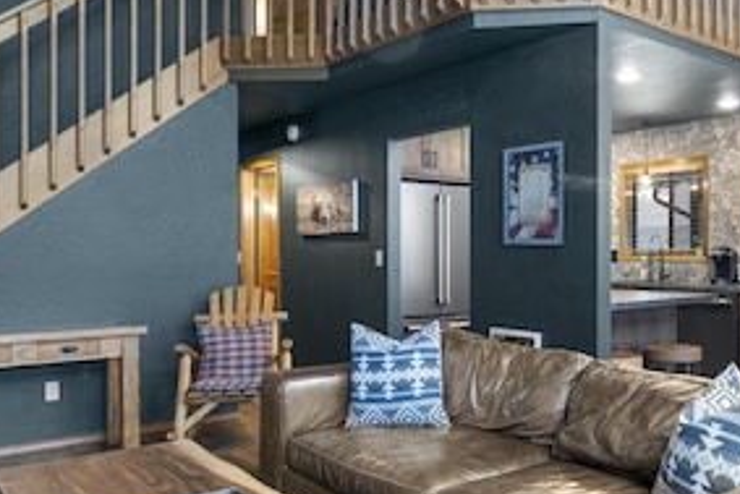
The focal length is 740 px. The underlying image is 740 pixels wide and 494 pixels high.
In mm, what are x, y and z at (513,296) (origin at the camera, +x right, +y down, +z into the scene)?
(909, 308, 4518)

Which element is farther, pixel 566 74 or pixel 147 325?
pixel 147 325

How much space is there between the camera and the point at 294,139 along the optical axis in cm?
720

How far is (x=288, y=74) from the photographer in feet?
17.7

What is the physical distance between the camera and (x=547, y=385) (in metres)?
2.83

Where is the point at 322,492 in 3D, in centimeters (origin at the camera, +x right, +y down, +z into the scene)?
(-16, 93, 287)

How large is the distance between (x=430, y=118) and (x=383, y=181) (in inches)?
30.3

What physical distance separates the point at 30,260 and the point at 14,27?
56.7 inches

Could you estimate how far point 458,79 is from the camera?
16.4 ft

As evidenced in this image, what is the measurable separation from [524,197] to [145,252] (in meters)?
2.53

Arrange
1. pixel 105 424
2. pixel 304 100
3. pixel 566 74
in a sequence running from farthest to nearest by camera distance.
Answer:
pixel 304 100 → pixel 105 424 → pixel 566 74

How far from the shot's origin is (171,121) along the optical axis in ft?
17.2

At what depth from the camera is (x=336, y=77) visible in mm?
5493

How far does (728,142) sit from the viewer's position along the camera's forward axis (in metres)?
6.14

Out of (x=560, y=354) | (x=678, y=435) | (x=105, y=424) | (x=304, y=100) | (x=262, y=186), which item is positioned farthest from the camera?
(x=262, y=186)

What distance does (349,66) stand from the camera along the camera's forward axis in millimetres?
5252

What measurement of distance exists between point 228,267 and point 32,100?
1.84 metres

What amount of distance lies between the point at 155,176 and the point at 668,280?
432 centimetres

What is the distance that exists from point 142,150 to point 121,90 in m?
1.07

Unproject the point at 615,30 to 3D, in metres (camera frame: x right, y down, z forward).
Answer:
(1.37, -1.20, 3.94)

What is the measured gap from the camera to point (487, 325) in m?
4.74

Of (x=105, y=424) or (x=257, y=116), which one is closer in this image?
(x=105, y=424)

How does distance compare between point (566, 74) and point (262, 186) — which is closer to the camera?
point (566, 74)
